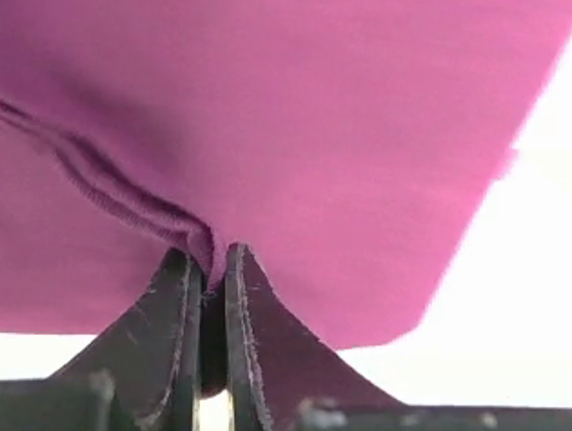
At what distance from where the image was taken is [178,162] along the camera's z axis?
17.4 cm

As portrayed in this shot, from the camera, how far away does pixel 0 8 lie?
0.15 meters

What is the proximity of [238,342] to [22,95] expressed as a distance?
99 mm

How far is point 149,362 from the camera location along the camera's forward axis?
84mm

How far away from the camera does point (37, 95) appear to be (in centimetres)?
16.2

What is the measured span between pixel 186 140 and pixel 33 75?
39 millimetres

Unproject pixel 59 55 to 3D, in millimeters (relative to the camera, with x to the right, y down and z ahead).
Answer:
(-52, -36, 157)

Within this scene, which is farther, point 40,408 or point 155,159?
point 155,159

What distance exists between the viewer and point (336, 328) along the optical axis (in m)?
0.22

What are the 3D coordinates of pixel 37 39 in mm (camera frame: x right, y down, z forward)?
(-56, -40, 155)

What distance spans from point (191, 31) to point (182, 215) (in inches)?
1.84

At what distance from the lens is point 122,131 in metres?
0.17

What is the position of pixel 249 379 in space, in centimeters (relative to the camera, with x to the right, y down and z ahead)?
(-0.4, 1.8, 8.1)

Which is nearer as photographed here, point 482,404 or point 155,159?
point 482,404

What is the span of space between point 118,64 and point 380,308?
11.0 cm

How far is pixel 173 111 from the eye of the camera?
6.58 inches

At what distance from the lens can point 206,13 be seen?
0.15 metres

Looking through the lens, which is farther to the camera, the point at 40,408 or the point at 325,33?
the point at 325,33

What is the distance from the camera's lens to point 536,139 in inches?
8.58

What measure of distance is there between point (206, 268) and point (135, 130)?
5.2 cm
